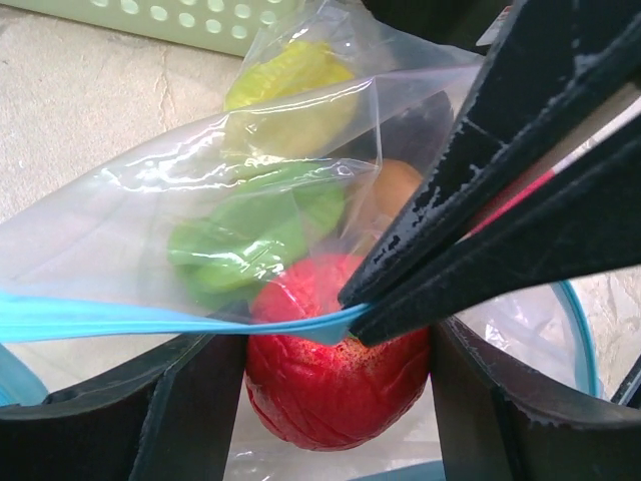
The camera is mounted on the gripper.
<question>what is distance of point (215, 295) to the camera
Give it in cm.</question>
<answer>12.3 centimeters</answer>
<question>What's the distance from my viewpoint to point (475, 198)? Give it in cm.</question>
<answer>6.0 centimeters</answer>
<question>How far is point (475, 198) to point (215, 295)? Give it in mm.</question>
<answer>84 millimeters</answer>
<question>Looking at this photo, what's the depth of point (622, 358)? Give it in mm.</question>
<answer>286 millimeters</answer>
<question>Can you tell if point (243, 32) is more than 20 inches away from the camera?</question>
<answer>no</answer>
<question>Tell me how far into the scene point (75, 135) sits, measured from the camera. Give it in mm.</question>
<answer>235 millimeters</answer>
